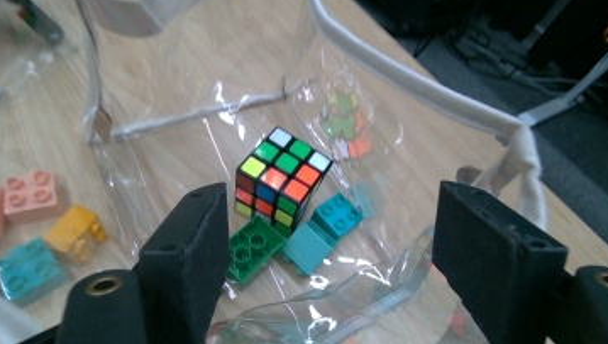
Input: Please report the distance between the lens and the cube at <281, 180>.
Output: roughly 27.5 cm
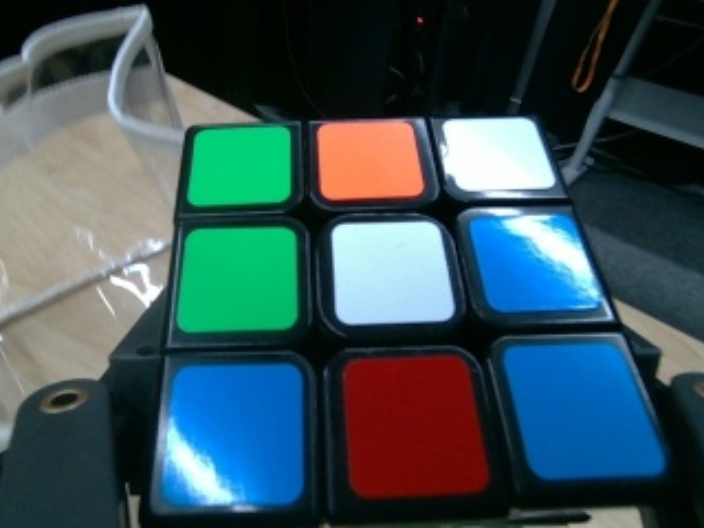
Input: Please report the distance between the lens and the scrambled puzzle cube at <394, 320>.
Output: roughly 7.0 cm
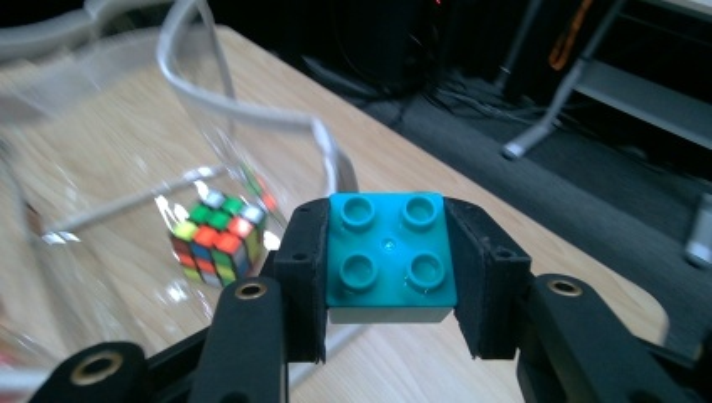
Input: Please report the distance between the lens and pixel <476, 165>.
Output: roughly 163.9 cm
